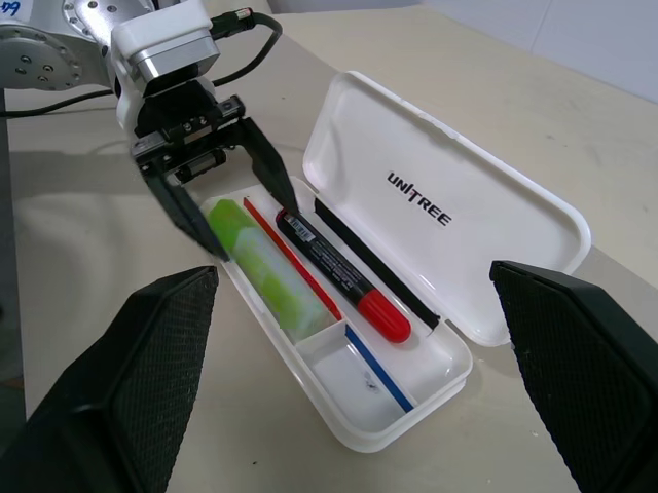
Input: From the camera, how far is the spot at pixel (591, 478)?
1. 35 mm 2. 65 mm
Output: 2
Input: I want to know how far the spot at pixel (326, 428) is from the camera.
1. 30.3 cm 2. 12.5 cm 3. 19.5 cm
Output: 3
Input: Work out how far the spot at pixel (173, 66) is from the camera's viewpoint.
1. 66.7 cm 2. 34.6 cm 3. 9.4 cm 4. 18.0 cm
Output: 4
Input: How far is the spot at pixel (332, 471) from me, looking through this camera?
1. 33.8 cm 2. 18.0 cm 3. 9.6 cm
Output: 2
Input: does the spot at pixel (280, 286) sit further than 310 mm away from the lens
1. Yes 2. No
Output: 2
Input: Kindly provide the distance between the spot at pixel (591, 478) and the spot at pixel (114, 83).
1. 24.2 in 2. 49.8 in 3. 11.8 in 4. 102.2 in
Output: 3
